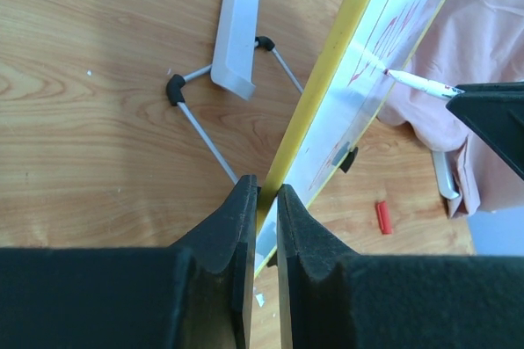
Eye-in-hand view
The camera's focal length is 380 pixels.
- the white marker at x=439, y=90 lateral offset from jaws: 11.3 cm to the right.
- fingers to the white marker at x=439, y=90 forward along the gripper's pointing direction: 11.1 cm.
